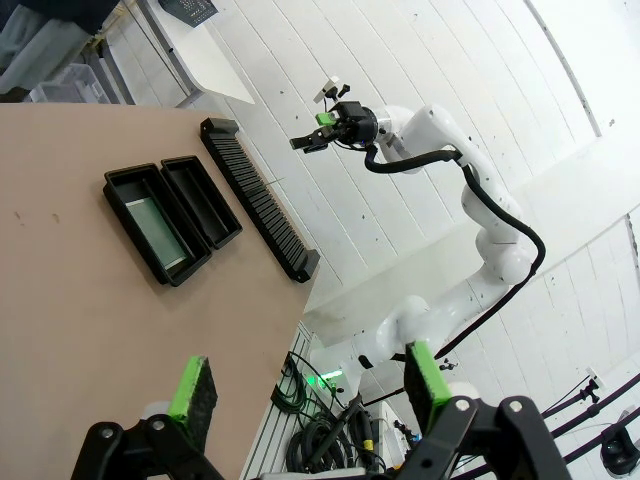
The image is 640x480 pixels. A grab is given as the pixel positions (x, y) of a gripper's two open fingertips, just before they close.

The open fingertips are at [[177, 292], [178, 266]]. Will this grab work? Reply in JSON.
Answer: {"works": false, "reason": "off_balance"}

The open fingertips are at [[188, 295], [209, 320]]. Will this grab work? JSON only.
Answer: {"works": false, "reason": "misses"}

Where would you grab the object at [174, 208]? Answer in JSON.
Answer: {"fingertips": [[168, 265], [187, 292]]}

